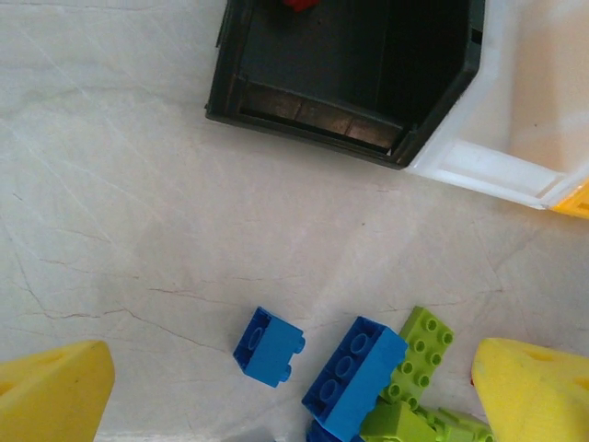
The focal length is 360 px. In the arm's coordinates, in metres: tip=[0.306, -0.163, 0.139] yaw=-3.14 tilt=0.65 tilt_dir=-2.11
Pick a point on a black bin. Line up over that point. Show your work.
Black bin: pixel (304, 115)
Going straight down, the gripper lands at: (213, 304)
Error right in the picture: about 0.038 m
Error up in the picture: about 0.099 m
Picture right, in the arm's axes = (cos(yaw), sin(yaw)) = (cos(-3.14), sin(-3.14)) = (-1.000, -0.002)
Picture up, in the arm's axes = (-sin(yaw), cos(yaw)) = (0.002, -1.000)
Move = error right * picture right + error up * picture up = 0.038 * (-1.000, -0.002) + 0.099 * (0.002, -1.000) = (-0.038, -0.099) m
Goal = tip + move = (0.306, -0.163) + (-0.038, -0.099) = (0.268, -0.262) m
Length of the move = sqrt((-0.038)^2 + (-0.099)^2) = 0.106 m
Lined up before the move (within 0.02 m)? 0.106 >= 0.02, so no
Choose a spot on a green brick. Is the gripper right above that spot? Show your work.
Green brick: pixel (425, 354)
Going straight down, the gripper lands at: (213, 304)
Error right in the picture: about 0.136 m
Error up in the picture: about -0.039 m
Picture right, in the arm's axes = (cos(yaw), sin(yaw)) = (cos(-3.14), sin(-3.14)) = (-1.000, -0.002)
Picture up, in the arm's axes = (-sin(yaw), cos(yaw)) = (0.002, -1.000)
Move = error right * picture right + error up * picture up = 0.136 * (-1.000, -0.002) + (-0.039) * (0.002, -1.000) = (-0.136, 0.039) m
Goal = tip + move = (0.306, -0.163) + (-0.136, 0.039) = (0.170, -0.124) m
Length of the move = sqrt((-0.136)^2 + 0.039^2) = 0.141 m
Lined up (within 0.02 m)? 0.141 >= 0.02, so no
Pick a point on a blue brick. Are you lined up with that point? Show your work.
Blue brick: pixel (355, 376)
Going straight down, the gripper lands at: (213, 304)
Error right in the picture: about 0.071 m
Error up in the picture: about -0.039 m
Picture right, in the arm's axes = (cos(yaw), sin(yaw)) = (cos(-3.14), sin(-3.14)) = (-1.000, -0.002)
Picture up, in the arm's axes = (-sin(yaw), cos(yaw)) = (0.002, -1.000)
Move = error right * picture right + error up * picture up = 0.071 * (-1.000, -0.002) + (-0.039) * (0.002, -1.000) = (-0.071, 0.039) m
Goal = tip + move = (0.306, -0.163) + (-0.071, 0.039) = (0.235, -0.124) m
Length of the move = sqrt((-0.071)^2 + 0.039^2) = 0.081 m
Lined up (within 0.02 m)? 0.081 >= 0.02, so no
